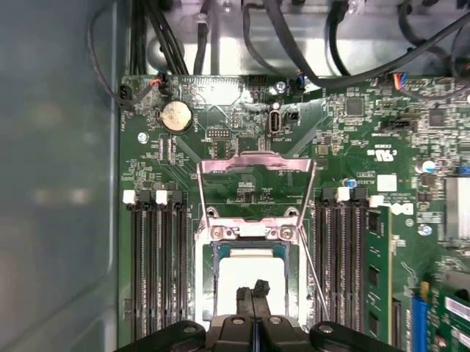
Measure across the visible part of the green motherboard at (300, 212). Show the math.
Physical size ~ 22.9 cm
Edges: (120, 210), (457, 214)
Size in pixels = sqrt((457 - 120)**2 + (214 - 210)**2) = 337 px
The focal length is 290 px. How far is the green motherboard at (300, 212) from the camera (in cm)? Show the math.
Depth = focal length * physical size / size in pixels = 290 * 22.9 / 337 = 19.7 cm
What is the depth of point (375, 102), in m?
0.204
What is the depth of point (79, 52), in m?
0.154
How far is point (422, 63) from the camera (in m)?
0.216
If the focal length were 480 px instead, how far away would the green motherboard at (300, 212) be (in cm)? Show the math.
Depth = focal length * physical size / size in pixels = 480 * 22.9 / 337 = 32.6 cm
